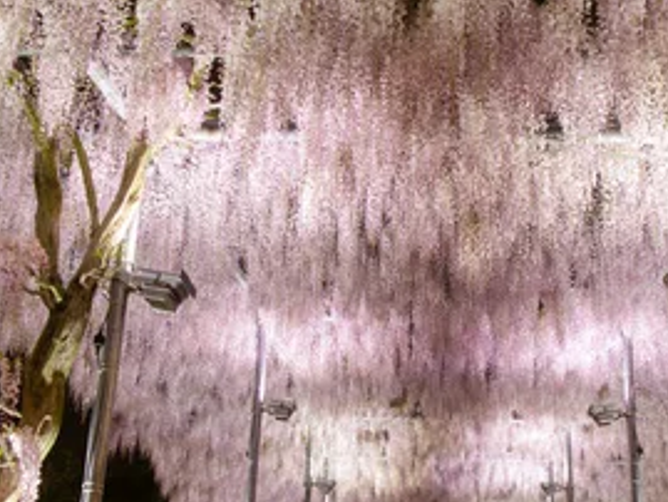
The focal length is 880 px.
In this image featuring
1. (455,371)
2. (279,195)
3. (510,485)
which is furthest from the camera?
(510,485)

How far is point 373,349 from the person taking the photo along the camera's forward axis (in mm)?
11766

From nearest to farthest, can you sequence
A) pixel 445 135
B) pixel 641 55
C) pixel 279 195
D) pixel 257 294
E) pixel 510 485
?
pixel 641 55
pixel 445 135
pixel 279 195
pixel 257 294
pixel 510 485

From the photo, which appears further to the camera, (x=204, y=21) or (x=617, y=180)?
(x=617, y=180)

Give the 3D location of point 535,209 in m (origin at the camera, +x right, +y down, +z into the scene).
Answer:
(1.83, -0.37, 7.96)

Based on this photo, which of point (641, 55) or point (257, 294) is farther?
point (257, 294)

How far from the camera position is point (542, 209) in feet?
25.6

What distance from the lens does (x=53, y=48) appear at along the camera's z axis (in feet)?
18.7

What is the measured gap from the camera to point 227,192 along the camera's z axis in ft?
26.7

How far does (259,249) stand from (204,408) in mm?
4575

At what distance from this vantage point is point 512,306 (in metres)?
10.7

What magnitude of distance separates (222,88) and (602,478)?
40.3 ft

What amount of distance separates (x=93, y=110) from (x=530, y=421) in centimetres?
863

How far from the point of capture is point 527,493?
16.0m

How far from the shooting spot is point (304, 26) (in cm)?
574

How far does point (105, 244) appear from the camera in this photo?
5302 millimetres

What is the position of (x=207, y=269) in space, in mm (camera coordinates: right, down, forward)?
(-1321, 211, 9449)

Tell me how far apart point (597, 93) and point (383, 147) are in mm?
1728

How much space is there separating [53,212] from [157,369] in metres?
6.69

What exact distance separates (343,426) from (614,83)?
8661 millimetres

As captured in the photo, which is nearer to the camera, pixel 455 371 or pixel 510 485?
pixel 455 371

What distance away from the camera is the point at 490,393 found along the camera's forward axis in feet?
41.5

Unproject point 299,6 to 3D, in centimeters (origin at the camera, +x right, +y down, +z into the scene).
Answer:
(-20, -150, 564)
